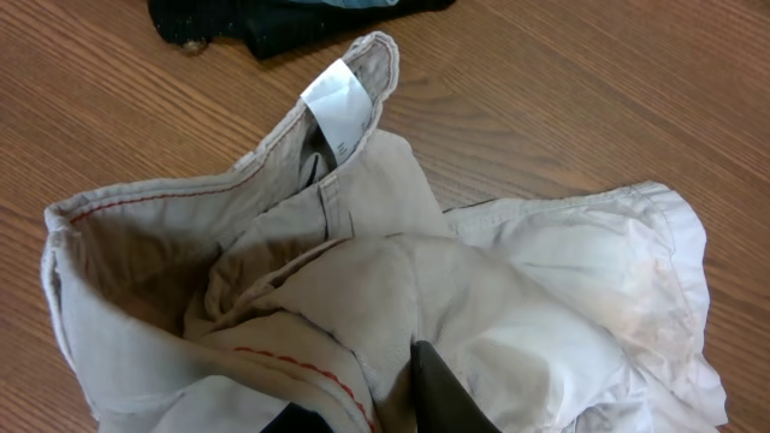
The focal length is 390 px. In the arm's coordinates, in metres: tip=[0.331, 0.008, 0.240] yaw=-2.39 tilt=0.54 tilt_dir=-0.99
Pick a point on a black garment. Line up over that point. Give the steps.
Black garment: pixel (277, 24)
Where the gripper would land: (355, 277)
Gap right in the image ~ -0.066 m
Gap up in the image ~ 0.200 m
Image right, in the arm's axes = (cos(yaw), sin(yaw)) = (cos(-2.39), sin(-2.39)) = (-0.731, -0.683)
Image up, in the arm's axes = (-sin(yaw), cos(yaw)) = (0.683, -0.731)
Move = gap right * image right + gap up * image up = -0.066 * (-0.731, -0.683) + 0.200 * (0.683, -0.731) = (0.185, -0.101) m
Goal = tip + move = (0.331, 0.008) + (0.185, -0.101) = (0.516, -0.093) m
Distance to move = sqrt(0.185**2 + (-0.101)**2) = 0.211 m
Lined up to begin with (within 0.02 m)? 0.211 >= 0.02, so no
